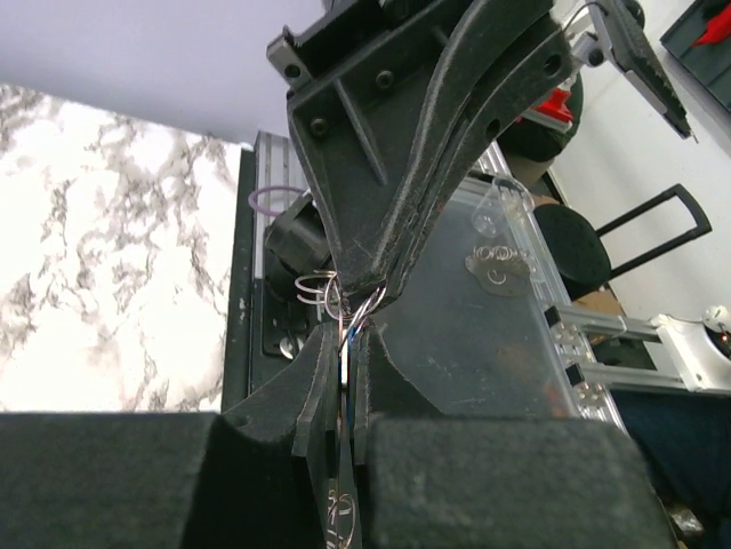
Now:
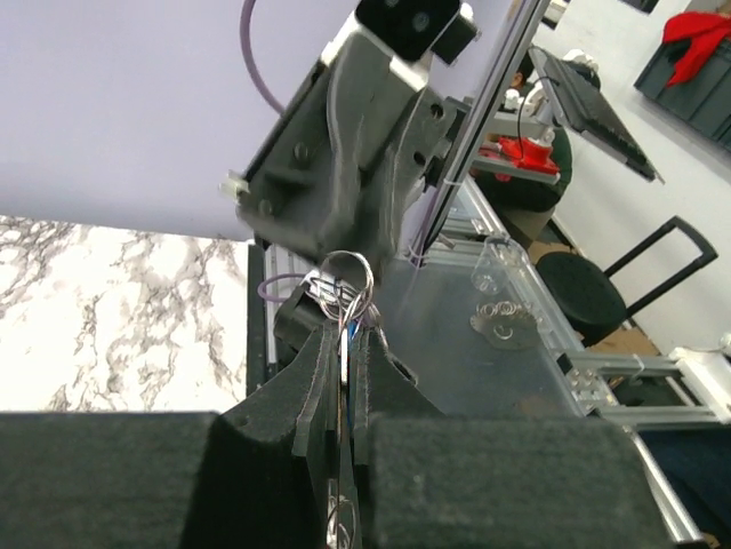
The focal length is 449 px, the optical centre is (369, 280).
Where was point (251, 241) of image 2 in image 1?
[246, 145]
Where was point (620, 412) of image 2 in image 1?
[598, 369]
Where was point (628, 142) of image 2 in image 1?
[671, 91]
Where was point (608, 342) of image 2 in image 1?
[581, 300]
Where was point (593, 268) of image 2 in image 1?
[586, 225]
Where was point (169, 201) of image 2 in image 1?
[156, 85]
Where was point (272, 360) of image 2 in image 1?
[258, 275]
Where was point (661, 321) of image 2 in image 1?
[634, 288]
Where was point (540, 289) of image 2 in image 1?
[537, 239]
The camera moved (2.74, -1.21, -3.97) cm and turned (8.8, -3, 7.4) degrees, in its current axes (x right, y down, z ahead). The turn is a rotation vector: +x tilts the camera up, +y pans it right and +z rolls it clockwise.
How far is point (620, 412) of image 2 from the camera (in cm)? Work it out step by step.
Same point in image 1: (598, 369)
Lens distortion: small
Without the rotation = (598, 369) rotated by (-8.8, 3, -7.4) degrees = (653, 413)
Parallax in x = 653 - 620 = 33 px
Pixels from centre = 653 - 369 = 284 px
Depth = (focal length × move right - pixels from centre × move ahead) / parallax = (449 × 2.74 - 284 × (-3.97)) / 33 = (1230.26 - (-1127.48)) / 33 = 2357.74 / 33 = 71.4 cm
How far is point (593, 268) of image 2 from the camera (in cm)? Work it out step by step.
Same point in image 1: (586, 225)
Lens distortion: small
Without the rotation = (586, 225) rotated by (-8.8, 3, -7.4) degrees = (608, 264)
Parallax in x = 608 - 593 = 15 px
Pixels from centre = 608 - 369 = 239 px
Depth = (focal length × move right - pixels from centre × move ahead) / parallax = (449 × 2.74 - 239 × (-3.97)) / 15 = (1230.26 - (-948.83)) / 15 = 2179.09 / 15 = 145.3 cm
